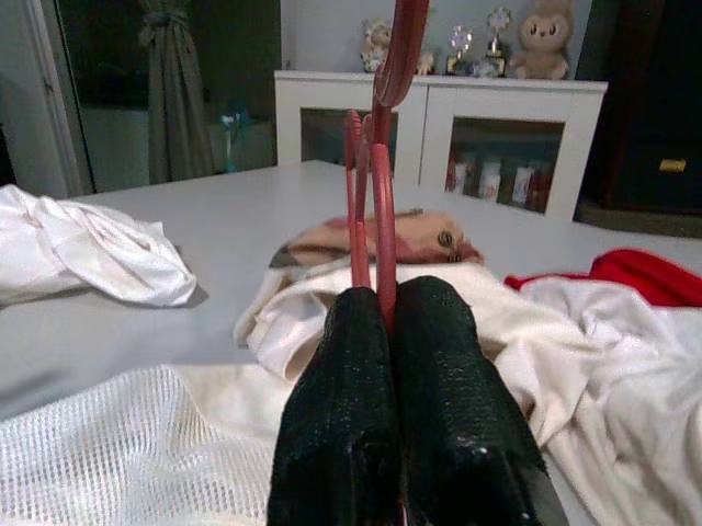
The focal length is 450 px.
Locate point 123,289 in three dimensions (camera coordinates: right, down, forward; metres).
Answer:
(-0.199, 0.025, 0.395)

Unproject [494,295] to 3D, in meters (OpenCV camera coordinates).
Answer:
(0.098, 0.022, 0.294)

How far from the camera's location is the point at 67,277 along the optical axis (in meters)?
0.397

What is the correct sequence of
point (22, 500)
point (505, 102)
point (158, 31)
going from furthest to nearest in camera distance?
point (158, 31), point (505, 102), point (22, 500)

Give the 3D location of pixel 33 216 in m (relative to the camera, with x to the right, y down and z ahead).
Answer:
(-0.292, -0.043, 0.413)

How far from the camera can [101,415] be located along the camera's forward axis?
211mm

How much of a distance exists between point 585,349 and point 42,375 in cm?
36.0

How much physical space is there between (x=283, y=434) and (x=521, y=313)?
0.254 metres

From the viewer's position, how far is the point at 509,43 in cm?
130.4

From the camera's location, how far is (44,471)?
19.7 centimetres

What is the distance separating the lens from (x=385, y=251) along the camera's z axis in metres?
0.097

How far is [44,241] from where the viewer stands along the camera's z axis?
0.396 metres

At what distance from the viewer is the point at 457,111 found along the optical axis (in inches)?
41.97

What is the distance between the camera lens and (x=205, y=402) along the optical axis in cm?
24.2

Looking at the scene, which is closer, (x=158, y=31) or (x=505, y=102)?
(x=505, y=102)

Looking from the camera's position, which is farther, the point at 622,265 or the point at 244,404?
the point at 622,265

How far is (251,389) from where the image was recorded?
27.7 centimetres

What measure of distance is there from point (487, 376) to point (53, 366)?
0.340 meters

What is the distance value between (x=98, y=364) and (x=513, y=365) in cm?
28.2

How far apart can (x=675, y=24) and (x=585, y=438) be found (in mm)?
1083

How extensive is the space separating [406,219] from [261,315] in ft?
0.397

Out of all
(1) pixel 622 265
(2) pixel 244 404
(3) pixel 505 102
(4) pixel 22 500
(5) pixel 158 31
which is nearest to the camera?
(4) pixel 22 500

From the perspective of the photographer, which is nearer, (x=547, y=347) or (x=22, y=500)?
(x=22, y=500)
